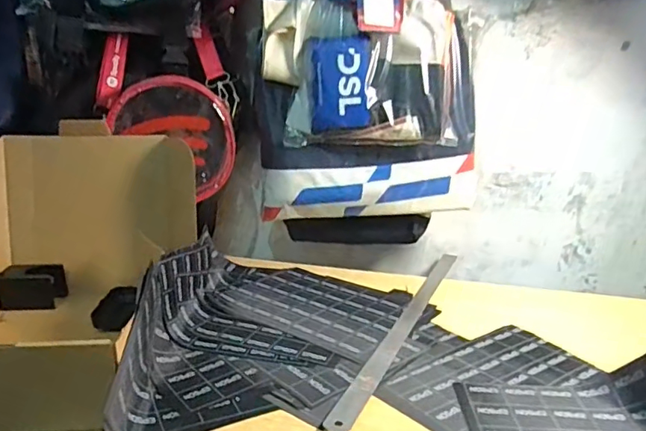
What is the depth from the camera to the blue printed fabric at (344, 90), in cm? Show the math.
Opposite edges: (340, 37), (343, 131)
Real size parallel to the image plane ≈ 15.0 cm
Size in the image = √((343 - 340)² + (131 - 37)²) = 94 px
Focal length ≈ 530 px
Distance = focal length × real size / size in the image = 530 × 15.0 / 94 = 84.6 cm
